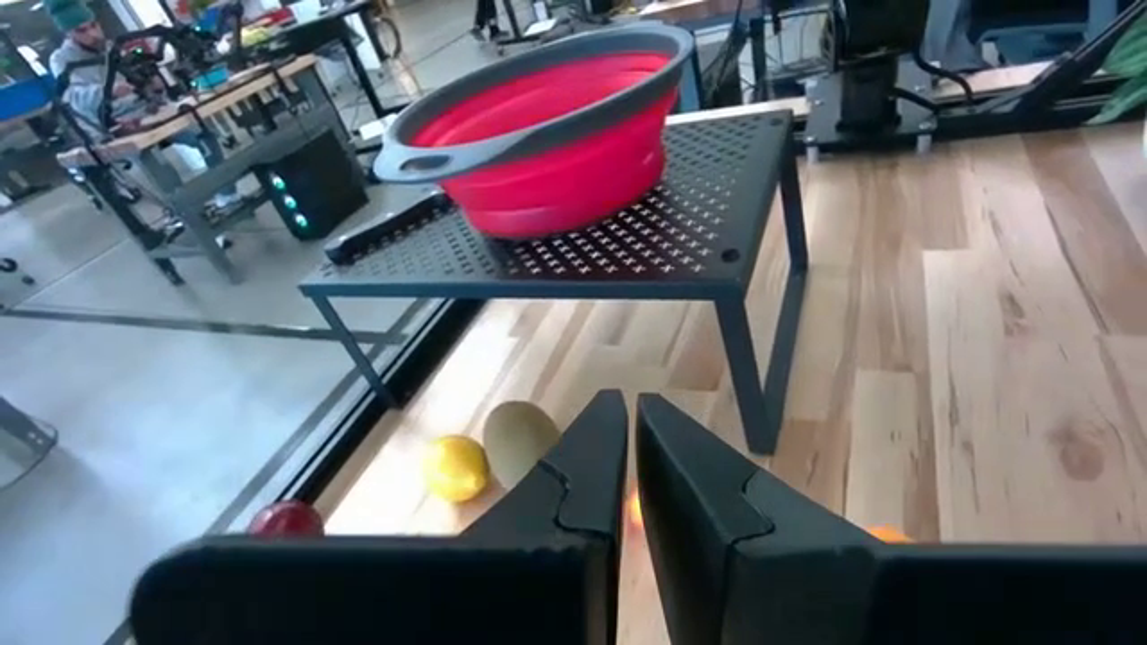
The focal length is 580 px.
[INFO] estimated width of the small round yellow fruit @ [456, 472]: 2 in
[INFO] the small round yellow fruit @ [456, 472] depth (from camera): 16 in
